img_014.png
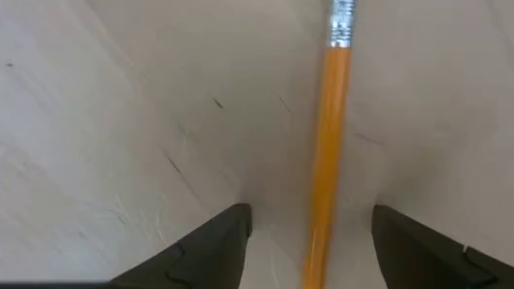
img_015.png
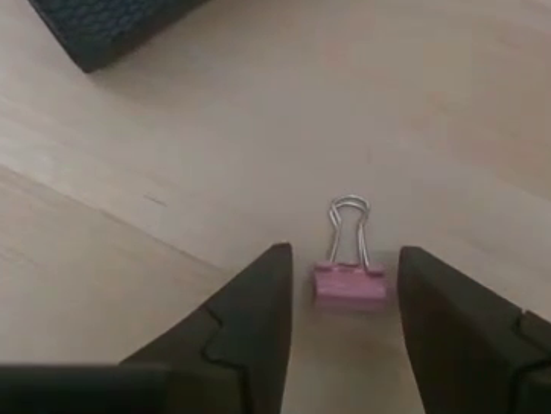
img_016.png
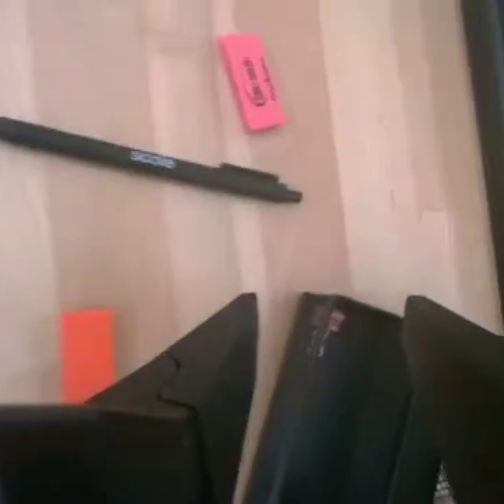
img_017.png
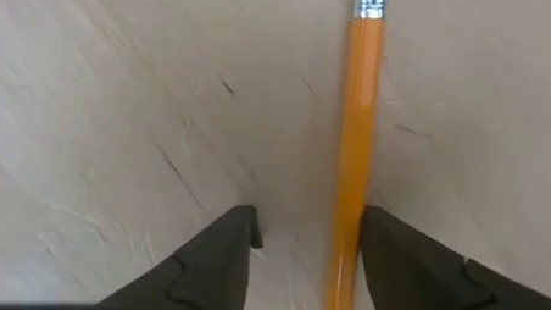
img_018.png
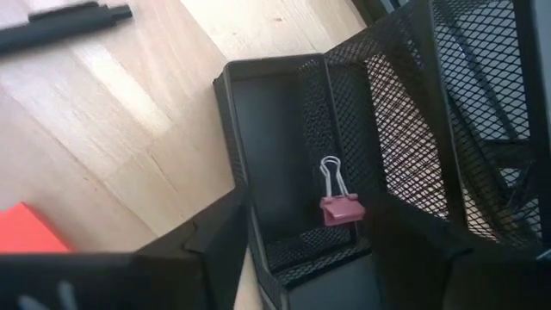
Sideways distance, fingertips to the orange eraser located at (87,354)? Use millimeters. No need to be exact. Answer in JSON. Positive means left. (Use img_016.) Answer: {"left_mm": 94}
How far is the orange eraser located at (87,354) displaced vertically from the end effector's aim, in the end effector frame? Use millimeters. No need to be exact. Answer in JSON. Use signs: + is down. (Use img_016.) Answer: {"down_mm": 53}
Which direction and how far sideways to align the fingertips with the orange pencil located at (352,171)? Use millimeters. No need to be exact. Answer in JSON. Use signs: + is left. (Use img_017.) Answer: {"left_mm": -8}
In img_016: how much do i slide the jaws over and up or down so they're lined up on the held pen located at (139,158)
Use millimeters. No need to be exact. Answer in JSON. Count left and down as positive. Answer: {"left_mm": 74, "down_mm": -23}
